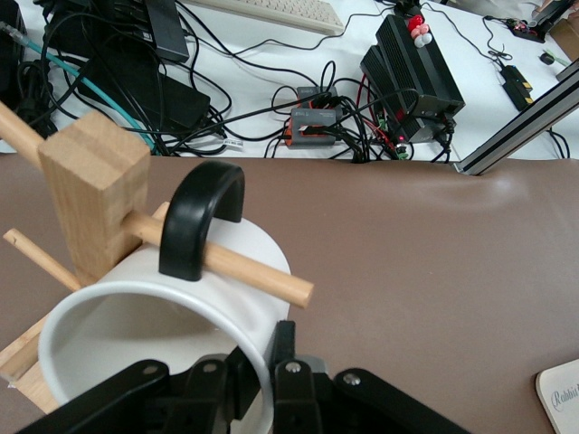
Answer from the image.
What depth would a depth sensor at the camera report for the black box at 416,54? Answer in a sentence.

The camera depth at the black box at 416,54 is 0.731 m.

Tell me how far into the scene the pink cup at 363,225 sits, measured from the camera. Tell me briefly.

I can't find the pink cup in this picture.

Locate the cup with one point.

137,335

